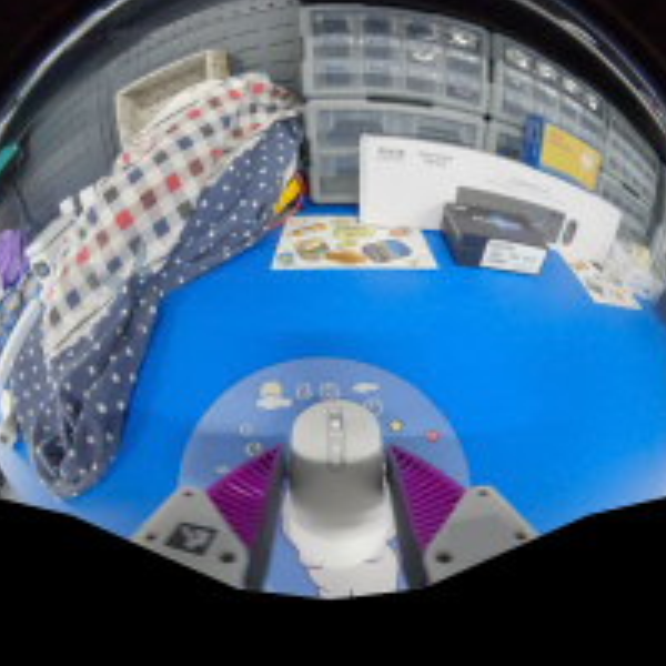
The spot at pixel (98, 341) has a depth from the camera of 23.0 centimetres.
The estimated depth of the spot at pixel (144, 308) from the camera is 28.6 centimetres.
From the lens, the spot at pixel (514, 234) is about 32.2 centimetres away.
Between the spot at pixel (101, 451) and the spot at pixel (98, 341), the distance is 12.0 centimetres.
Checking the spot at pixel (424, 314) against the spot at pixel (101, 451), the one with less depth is the spot at pixel (101, 451).
